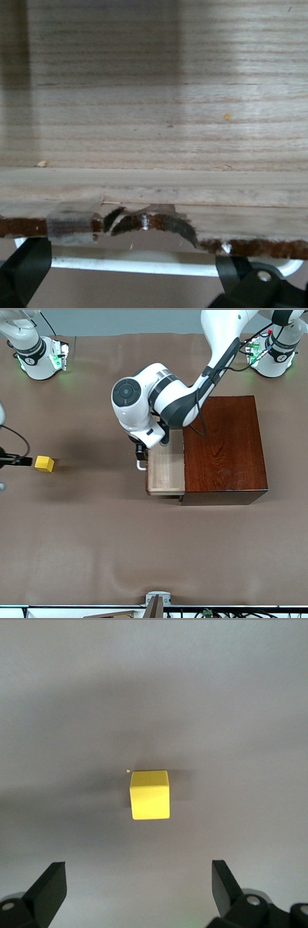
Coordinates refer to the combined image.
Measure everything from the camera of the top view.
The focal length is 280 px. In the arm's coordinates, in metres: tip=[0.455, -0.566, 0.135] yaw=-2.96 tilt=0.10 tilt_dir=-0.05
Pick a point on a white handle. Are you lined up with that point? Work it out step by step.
White handle: pixel (157, 265)
Spot straight below the gripper: (141, 223)
Error right in the picture ~ 0.009 m
Error up in the picture ~ -0.037 m
Picture right, in the arm's axes = (cos(yaw), sin(yaw)) = (cos(-2.96), sin(-2.96)) = (-0.984, -0.181)
Picture up, in the arm's axes = (-sin(yaw), cos(yaw)) = (0.181, -0.984)
Move = error right * picture right + error up * picture up = 0.009 * (-0.984, -0.181) + (-0.037) * (0.181, -0.984) = (-0.016, 0.035) m
Target = tip + move = (0.455, -0.566) + (-0.016, 0.035) = (0.439, -0.531) m
Length of the move = sqrt((-0.016)**2 + 0.035**2) = 0.038 m
Lined up (within 0.02 m)? 0.038 >= 0.02, so no
